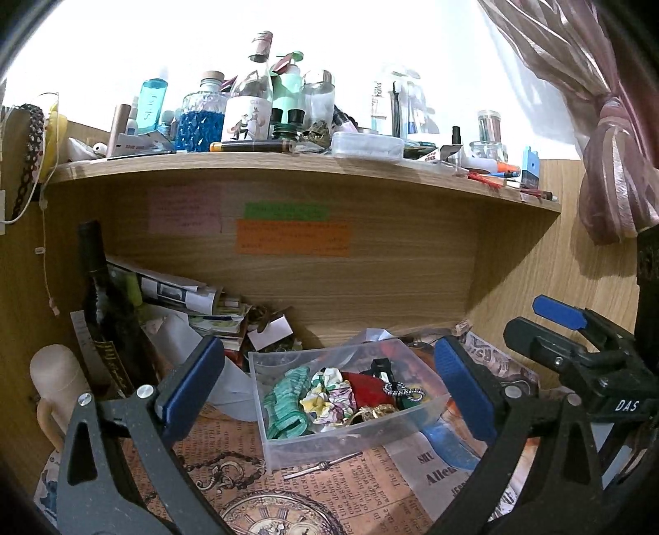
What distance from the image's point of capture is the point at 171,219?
0.388 m

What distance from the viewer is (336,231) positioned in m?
0.456

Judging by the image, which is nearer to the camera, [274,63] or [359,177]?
[359,177]

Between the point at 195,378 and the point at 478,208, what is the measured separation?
59.6cm

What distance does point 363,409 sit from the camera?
272mm

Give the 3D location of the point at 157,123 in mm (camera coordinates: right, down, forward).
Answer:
(-237, -196, 249)

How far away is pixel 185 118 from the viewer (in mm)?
210

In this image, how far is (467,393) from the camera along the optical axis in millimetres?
69

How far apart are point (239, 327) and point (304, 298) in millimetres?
158

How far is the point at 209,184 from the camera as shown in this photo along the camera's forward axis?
0.388 meters

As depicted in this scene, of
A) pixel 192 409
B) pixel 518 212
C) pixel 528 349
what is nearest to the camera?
pixel 192 409

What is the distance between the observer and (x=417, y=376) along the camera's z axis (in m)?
0.361

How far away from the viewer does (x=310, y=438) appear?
213 millimetres

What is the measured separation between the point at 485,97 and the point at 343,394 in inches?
27.75

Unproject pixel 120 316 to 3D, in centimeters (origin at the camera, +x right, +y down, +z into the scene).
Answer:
(-24.0, 5.9, 21.3)

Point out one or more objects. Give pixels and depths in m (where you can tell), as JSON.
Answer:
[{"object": "green knitted scrunchie", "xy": [286, 408], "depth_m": 0.252}, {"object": "wooden shelf", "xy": [288, 164], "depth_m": 0.208}, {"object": "bench", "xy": [354, 490]}, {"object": "white floral fabric scrunchie", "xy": [330, 395], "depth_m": 0.280}, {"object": "clear plastic rectangular tray", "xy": [288, 436]}]

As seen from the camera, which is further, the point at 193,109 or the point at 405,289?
the point at 405,289

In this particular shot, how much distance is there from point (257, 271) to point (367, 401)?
291mm
